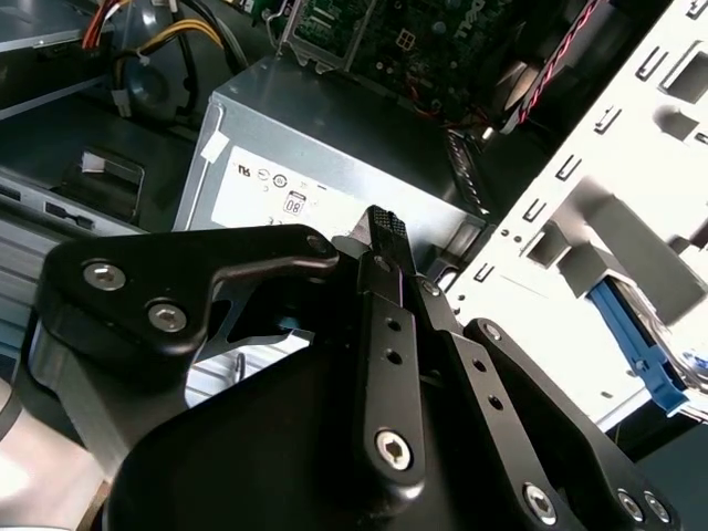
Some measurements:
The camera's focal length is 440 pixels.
* **the spot at pixel 585,225 camera range:** 15 inches
* **deeper object, the spot at pixel 673,115 vs the spot at pixel 28,232:** the spot at pixel 673,115
* **the spot at pixel 538,368 distance from lens:** 4 inches
* **the spot at pixel 146,181 depth:** 11 inches
* **nearer of the spot at pixel 266,434 and the spot at pixel 526,270:** the spot at pixel 266,434
* **the spot at pixel 538,368 / the spot at pixel 673,115 distance:** 13 inches
* **3D dist the spot at pixel 585,225 to the spot at pixel 266,434:** 15 inches
* **distance from the spot at pixel 146,181 to the spot at pixel 28,232:** 3 inches
